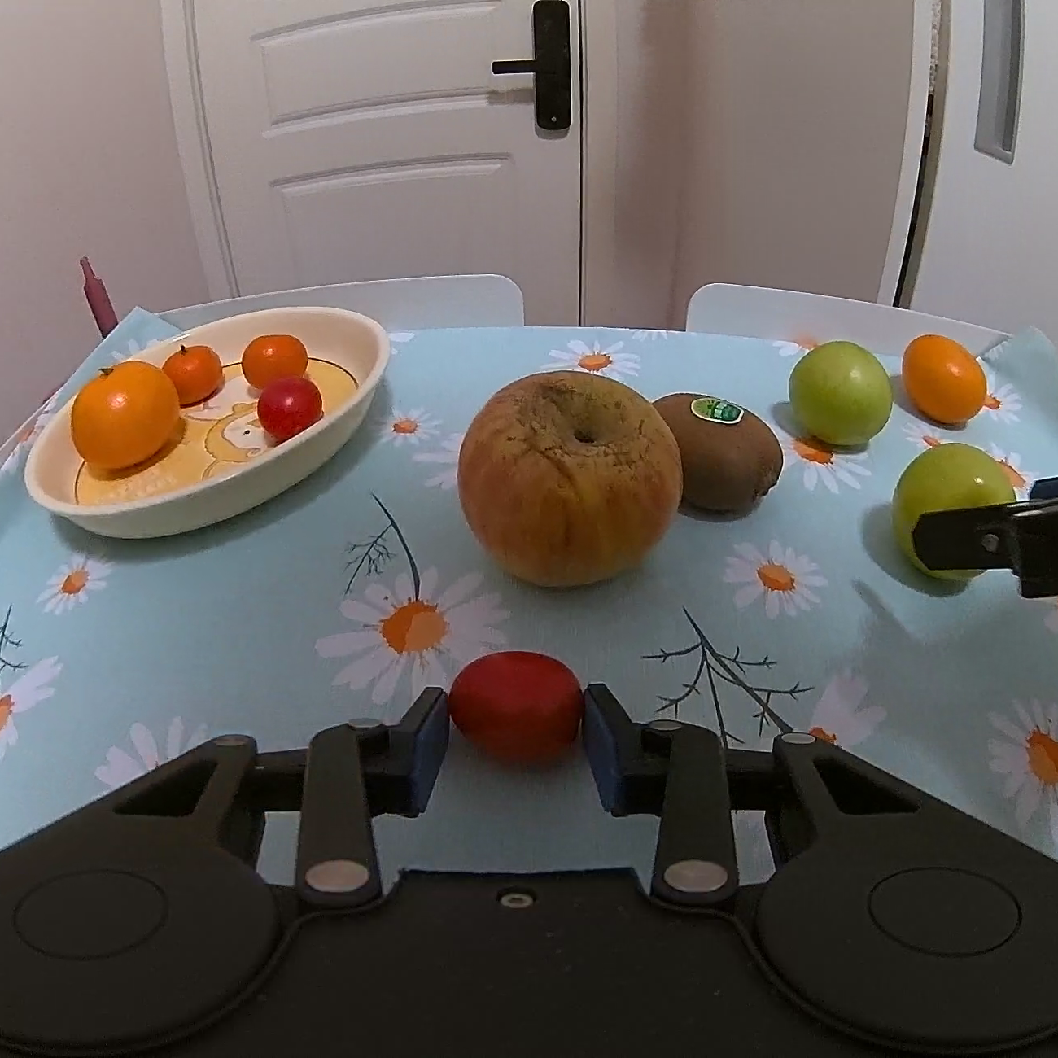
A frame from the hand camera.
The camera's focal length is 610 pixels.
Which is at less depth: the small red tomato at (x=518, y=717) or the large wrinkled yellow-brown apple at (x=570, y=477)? the small red tomato
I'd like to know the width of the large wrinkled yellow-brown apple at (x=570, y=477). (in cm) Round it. 7 cm
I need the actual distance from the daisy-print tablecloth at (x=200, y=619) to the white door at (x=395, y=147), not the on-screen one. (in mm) 1128 mm
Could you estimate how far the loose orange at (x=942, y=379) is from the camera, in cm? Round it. 28 cm
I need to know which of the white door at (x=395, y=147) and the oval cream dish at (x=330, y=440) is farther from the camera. the white door
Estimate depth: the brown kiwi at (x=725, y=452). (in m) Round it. 0.21 m
